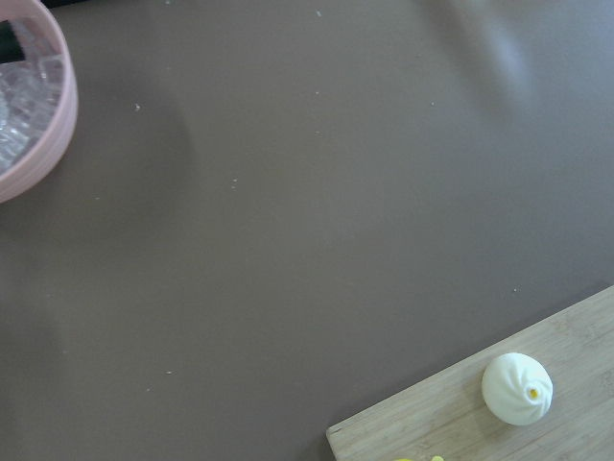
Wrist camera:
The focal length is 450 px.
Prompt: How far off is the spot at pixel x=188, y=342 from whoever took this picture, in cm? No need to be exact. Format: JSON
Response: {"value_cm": 40}

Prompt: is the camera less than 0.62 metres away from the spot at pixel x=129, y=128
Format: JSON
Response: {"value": true}

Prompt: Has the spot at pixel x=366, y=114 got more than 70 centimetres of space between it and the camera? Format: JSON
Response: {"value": false}

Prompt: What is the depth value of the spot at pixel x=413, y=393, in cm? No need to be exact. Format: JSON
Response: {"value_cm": 40}

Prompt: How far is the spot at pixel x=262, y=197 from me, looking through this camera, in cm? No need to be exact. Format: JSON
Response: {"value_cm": 44}

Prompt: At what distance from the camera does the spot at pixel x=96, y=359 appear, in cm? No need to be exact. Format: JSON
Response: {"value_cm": 39}

